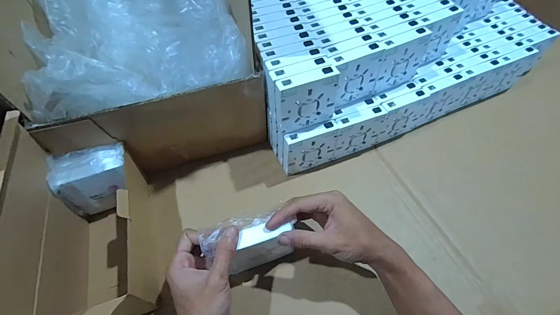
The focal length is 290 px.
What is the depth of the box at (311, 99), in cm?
41.1
